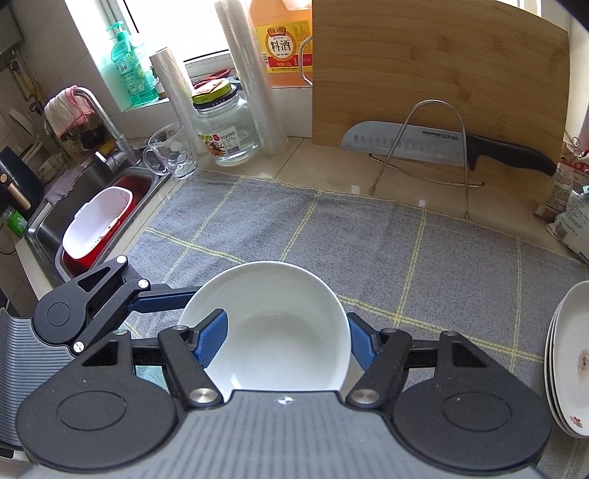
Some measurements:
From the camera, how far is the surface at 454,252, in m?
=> 0.292 metres
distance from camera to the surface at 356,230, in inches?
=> 13.4 inches
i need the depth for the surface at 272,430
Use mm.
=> 44 millimetres
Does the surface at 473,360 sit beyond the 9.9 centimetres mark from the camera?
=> No
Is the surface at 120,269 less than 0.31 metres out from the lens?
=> Yes
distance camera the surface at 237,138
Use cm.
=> 45.0 centimetres
